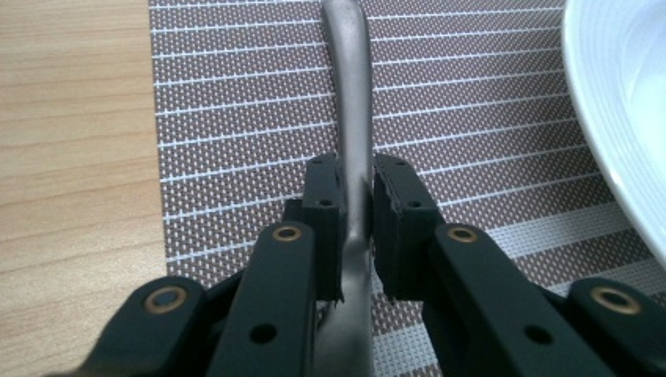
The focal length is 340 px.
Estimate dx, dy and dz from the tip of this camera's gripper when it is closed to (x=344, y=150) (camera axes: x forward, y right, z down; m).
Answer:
(0.000, -0.001, -0.008)

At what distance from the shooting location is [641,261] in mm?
119

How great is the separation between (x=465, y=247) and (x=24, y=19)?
0.165 m

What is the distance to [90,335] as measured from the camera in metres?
0.088

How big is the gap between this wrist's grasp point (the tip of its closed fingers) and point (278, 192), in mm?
23

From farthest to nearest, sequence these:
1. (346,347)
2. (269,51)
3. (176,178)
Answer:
(269,51), (176,178), (346,347)

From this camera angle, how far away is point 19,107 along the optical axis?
0.359 feet

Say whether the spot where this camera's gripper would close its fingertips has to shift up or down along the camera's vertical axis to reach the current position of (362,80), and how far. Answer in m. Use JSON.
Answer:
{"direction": "up", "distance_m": 0.034}

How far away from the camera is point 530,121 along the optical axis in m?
0.136

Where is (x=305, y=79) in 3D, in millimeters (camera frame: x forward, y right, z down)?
(129, -10, -41)

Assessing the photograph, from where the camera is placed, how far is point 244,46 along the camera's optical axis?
0.131 metres

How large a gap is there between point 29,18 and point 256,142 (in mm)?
96

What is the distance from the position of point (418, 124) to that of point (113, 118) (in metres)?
0.106

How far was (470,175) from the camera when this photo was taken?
0.123 meters

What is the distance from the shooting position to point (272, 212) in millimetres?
107

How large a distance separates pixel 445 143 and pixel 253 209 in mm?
73

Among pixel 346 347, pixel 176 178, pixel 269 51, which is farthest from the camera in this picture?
pixel 269 51

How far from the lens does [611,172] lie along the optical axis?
86 mm

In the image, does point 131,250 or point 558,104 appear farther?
point 558,104

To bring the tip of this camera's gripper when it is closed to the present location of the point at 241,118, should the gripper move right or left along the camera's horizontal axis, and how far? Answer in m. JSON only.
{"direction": "left", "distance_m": 0.037}

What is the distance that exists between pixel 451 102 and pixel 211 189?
9.6cm

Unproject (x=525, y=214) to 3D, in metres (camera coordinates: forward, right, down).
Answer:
(0.119, 0.068, 0.009)

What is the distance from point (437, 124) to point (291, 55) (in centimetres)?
6.2

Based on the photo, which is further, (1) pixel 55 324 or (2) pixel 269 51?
(2) pixel 269 51

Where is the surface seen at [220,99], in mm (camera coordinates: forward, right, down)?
(120, -40, -31)

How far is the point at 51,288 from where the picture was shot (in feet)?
0.299

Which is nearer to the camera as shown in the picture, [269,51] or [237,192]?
[237,192]
